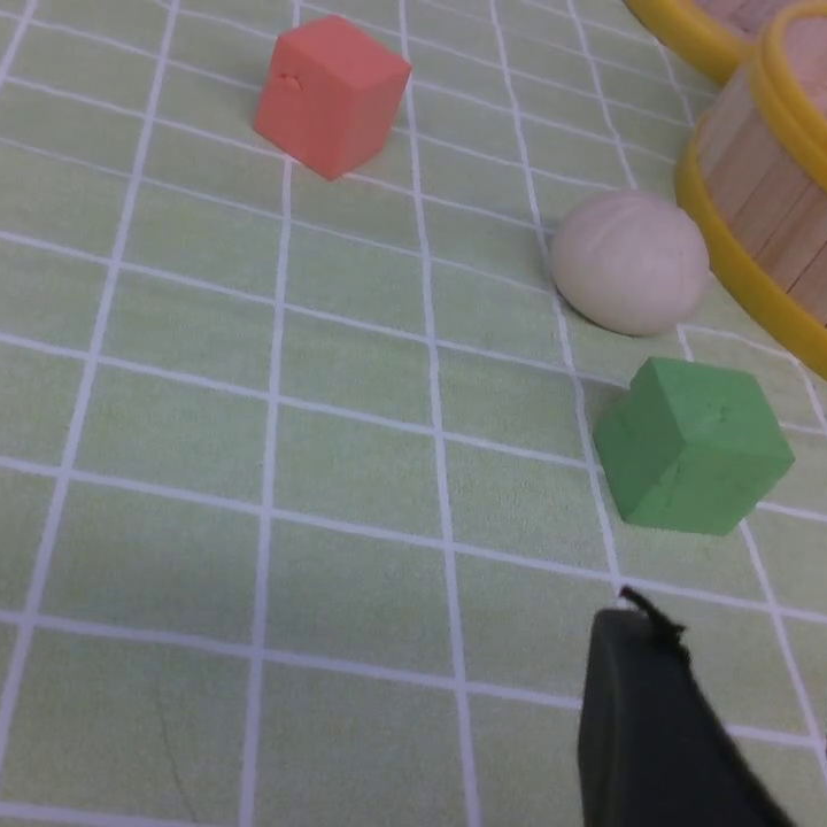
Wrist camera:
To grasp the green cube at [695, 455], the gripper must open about 56 mm.
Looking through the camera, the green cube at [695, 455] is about 278 mm away.
